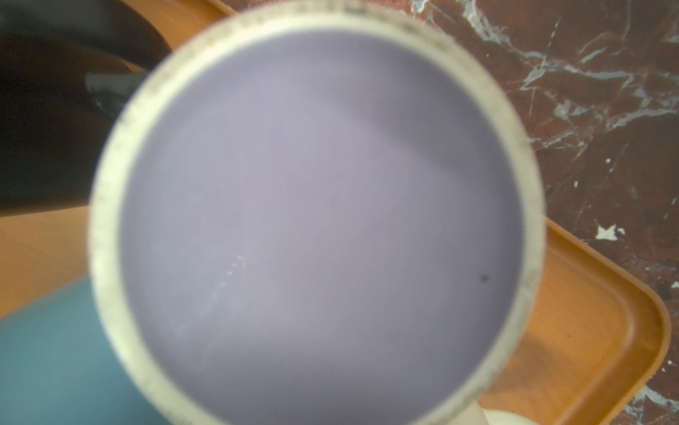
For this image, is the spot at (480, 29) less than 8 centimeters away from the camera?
no

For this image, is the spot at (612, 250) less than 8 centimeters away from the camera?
no

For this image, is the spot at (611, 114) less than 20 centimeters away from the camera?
yes

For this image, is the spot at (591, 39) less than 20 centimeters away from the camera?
yes

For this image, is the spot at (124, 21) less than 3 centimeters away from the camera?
no

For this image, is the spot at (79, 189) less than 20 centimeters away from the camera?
yes

